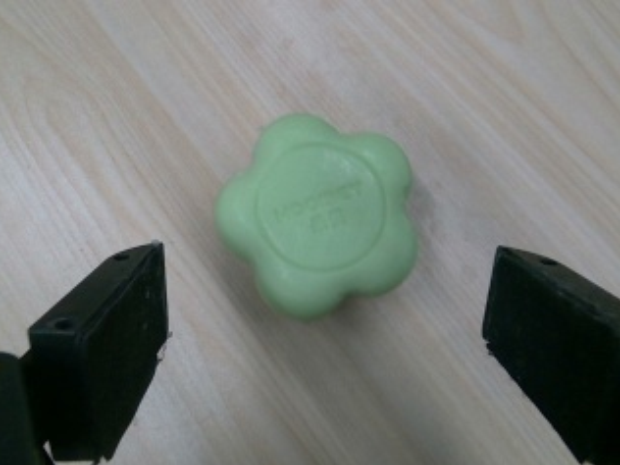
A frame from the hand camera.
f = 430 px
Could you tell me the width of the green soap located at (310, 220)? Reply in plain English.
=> My estimate is 0.056 metres.
